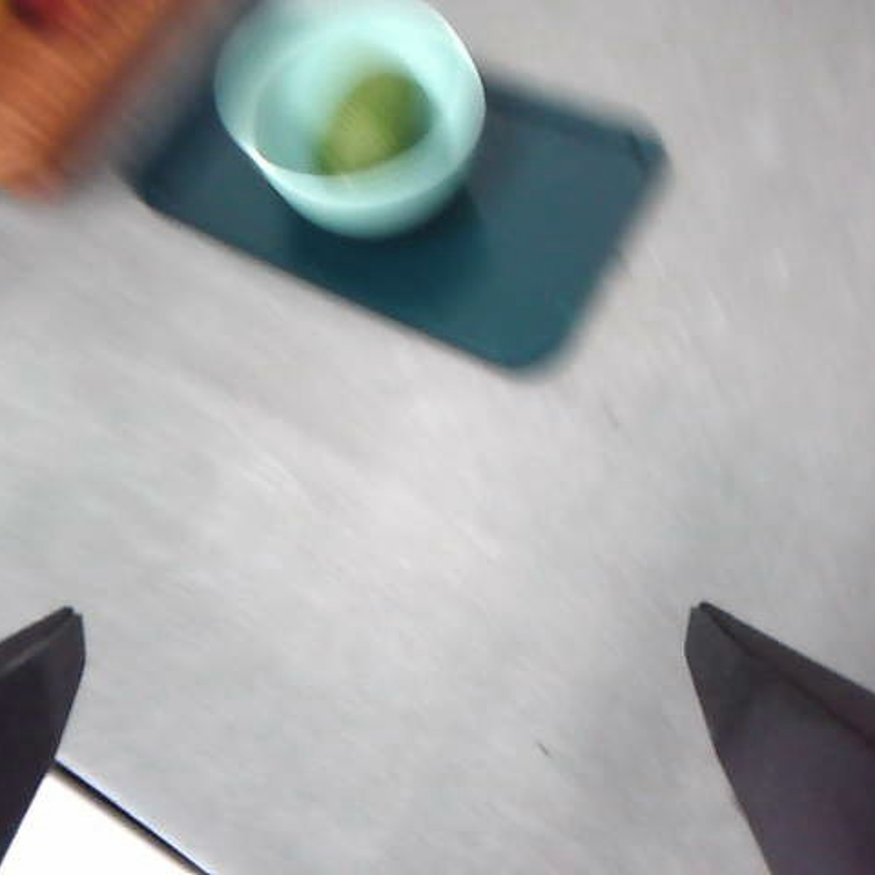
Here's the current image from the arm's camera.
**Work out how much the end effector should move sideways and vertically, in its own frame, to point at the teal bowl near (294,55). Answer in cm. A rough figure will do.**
left: 5 centimeters, up: 10 centimeters

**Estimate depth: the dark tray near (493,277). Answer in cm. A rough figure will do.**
roughly 42 centimeters

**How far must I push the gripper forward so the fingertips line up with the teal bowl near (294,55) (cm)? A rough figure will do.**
roughly 36 centimeters

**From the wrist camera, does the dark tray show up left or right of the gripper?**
right

